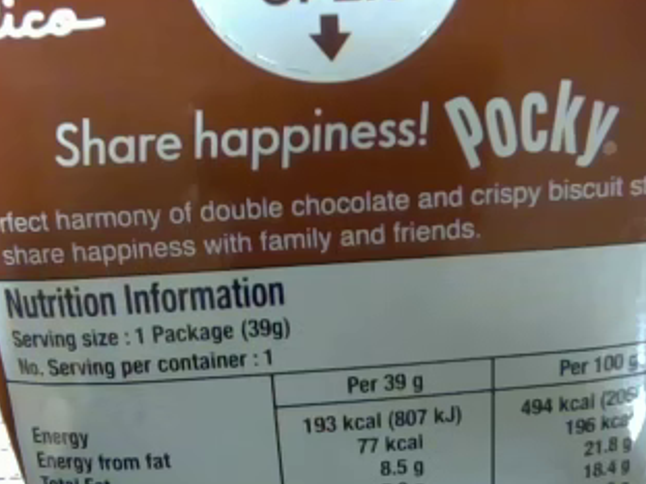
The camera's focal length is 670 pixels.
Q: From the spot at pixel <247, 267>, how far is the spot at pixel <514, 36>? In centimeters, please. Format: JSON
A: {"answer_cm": 3.0}
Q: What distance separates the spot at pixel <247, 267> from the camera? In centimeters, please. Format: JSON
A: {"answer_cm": 6.1}
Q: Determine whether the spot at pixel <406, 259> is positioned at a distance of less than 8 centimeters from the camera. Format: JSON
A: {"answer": true}
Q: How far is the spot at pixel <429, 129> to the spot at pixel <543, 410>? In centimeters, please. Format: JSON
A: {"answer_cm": 2.9}
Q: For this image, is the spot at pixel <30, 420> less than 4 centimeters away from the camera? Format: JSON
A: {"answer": false}
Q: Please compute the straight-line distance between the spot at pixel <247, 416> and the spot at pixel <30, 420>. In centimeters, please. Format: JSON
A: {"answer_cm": 2.1}
